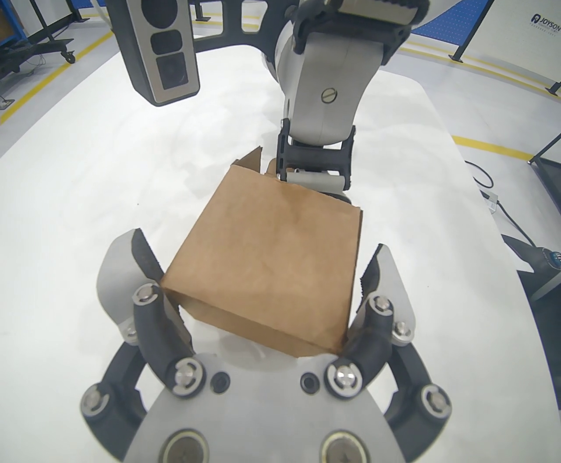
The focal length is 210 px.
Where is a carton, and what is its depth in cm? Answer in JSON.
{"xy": [272, 263], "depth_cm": 9.6}
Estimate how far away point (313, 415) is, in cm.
5.3
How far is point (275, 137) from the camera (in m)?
0.268
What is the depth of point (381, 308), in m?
0.080
